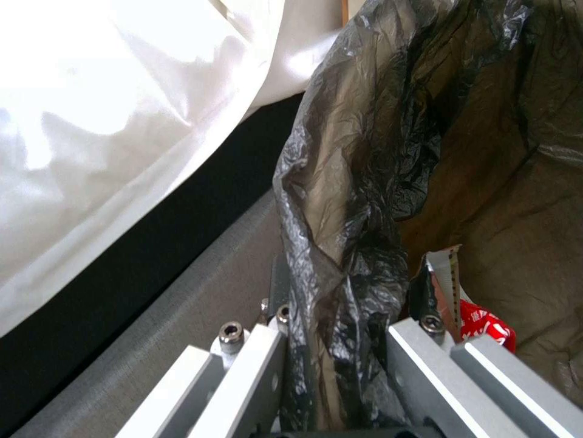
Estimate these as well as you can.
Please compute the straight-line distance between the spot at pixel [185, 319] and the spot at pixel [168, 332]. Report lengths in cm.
2.0 cm
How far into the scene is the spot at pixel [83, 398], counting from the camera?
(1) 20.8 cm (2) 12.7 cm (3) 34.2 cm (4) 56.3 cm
(1) 20.8 cm
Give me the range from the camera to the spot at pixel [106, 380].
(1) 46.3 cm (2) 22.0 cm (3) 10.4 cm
(2) 22.0 cm
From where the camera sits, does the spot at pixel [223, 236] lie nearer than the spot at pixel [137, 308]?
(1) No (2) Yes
(1) No
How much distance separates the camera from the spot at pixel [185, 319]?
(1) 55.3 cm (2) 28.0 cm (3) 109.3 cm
(2) 28.0 cm
